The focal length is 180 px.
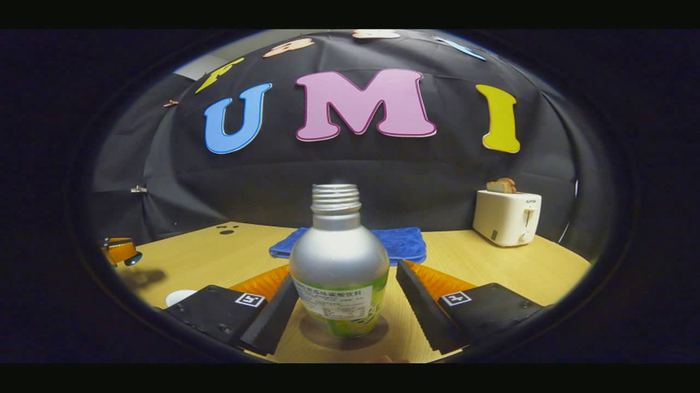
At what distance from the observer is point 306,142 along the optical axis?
1.448 feet

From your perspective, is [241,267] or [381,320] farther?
[241,267]

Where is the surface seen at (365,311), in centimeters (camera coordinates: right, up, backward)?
(1.1, -9.6, -10.8)

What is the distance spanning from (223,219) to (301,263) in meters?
0.617

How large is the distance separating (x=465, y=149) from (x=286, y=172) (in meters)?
0.518

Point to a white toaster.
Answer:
(507, 218)

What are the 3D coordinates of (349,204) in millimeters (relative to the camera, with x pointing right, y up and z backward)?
(-1, -2, -108)

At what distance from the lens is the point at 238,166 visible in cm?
45.8

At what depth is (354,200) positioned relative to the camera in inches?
4.39

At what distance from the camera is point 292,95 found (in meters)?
0.394

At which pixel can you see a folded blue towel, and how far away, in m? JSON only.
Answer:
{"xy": [402, 242], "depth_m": 0.390}

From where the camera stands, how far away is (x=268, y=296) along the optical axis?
86 millimetres

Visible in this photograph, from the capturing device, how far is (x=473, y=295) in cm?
7.0

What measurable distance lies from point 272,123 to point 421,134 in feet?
1.398

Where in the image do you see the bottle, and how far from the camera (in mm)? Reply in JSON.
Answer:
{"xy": [338, 273], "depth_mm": 95}

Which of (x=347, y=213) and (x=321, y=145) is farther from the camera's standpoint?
(x=321, y=145)

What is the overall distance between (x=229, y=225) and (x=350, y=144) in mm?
615

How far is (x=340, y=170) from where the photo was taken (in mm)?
460

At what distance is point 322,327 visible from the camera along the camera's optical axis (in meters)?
0.121

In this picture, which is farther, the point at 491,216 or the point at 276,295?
the point at 491,216
